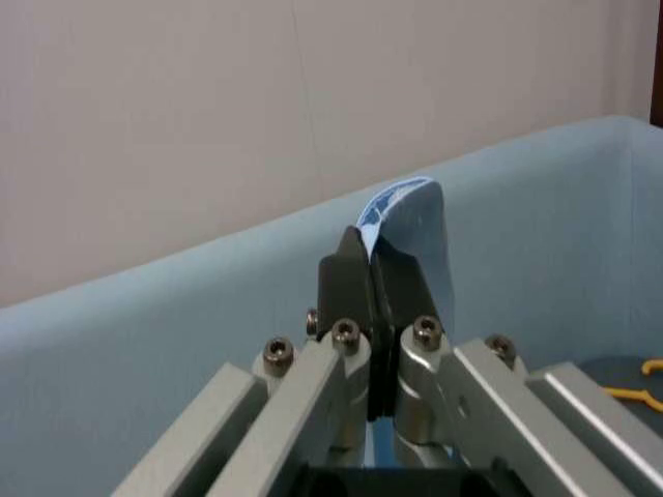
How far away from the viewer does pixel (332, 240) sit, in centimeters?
58.9 centimeters

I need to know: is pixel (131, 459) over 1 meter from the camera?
No

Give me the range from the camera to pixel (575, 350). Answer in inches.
28.8 inches

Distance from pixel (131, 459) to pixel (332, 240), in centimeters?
43.5 centimeters

